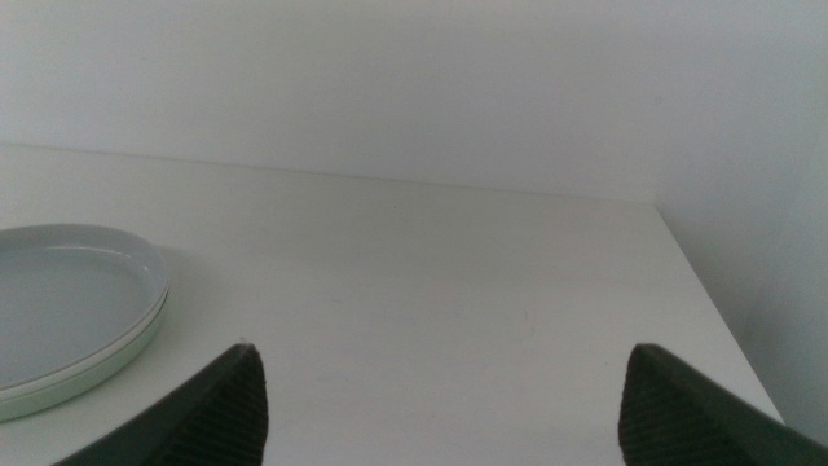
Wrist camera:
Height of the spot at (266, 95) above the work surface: 3.0 inches
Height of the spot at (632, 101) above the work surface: 4.2 inches
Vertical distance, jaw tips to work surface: 6.9 inches
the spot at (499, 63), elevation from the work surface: 5.2 inches
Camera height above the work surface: 10.2 inches
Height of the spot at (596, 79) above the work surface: 4.9 inches
